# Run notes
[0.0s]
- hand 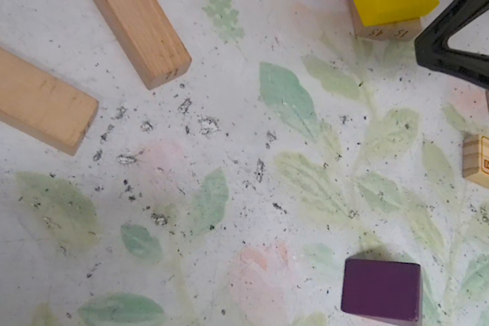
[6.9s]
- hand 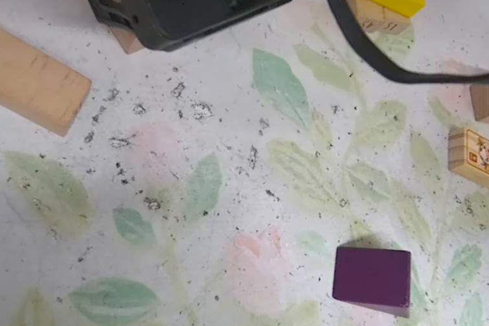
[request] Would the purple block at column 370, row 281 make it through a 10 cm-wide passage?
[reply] Yep
